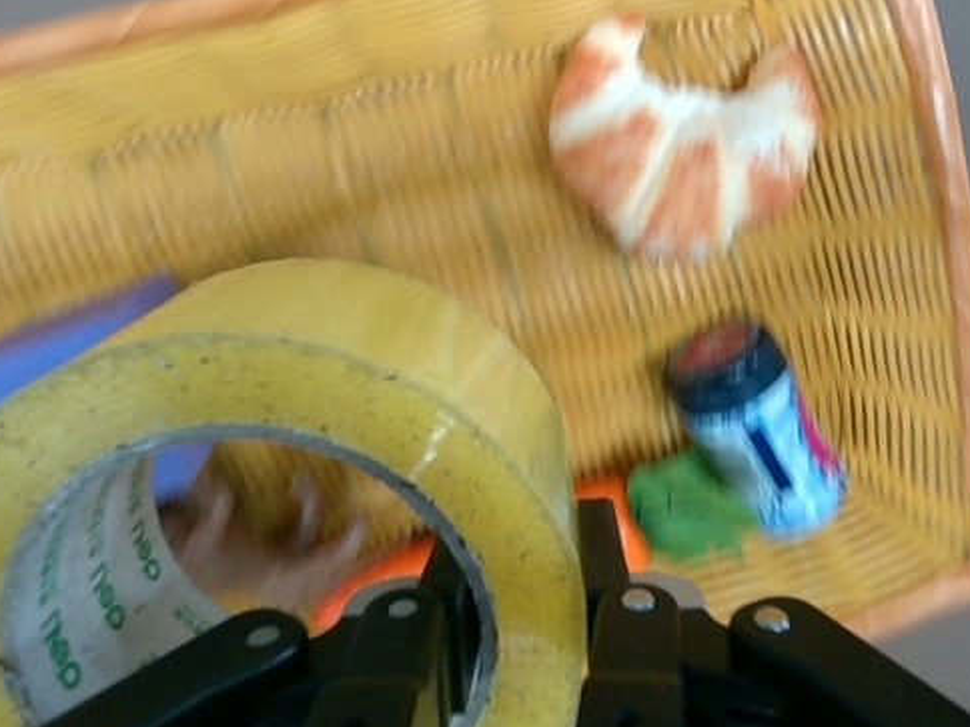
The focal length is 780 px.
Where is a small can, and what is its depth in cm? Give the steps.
Location: (730, 377)
Edge pixels: (703, 330), (808, 531)
Size in the image = √((808 − 703)² + (531 − 330)²) = 227 px
Actual size ≈ 8.8 cm
Depth = focal length × actual size / size in the image = 780 × 8.8 / 227 = 30.2 cm
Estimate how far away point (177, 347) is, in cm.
11.4
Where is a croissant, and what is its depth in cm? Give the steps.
Location: (682, 167)
Edge pixels: (550, 120), (806, 167)
Size in the image = √((806 − 550)² + (167 − 120)²) = 260 px
Actual size ≈ 9.2 cm
Depth = focal length × actual size / size in the image = 780 × 9.2 / 260 = 27.6 cm
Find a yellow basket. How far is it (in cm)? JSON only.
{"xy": [347, 103], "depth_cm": 29.1}
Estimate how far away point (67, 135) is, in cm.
26.2
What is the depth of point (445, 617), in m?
0.119
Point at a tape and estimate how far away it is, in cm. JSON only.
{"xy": [347, 361], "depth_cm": 11.7}
